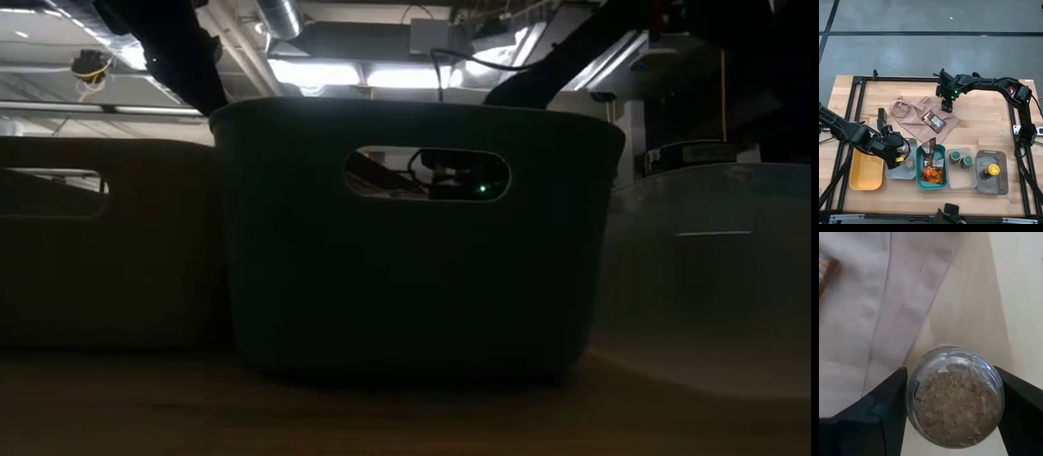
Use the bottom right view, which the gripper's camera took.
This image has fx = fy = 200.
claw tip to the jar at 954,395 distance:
1.4 in
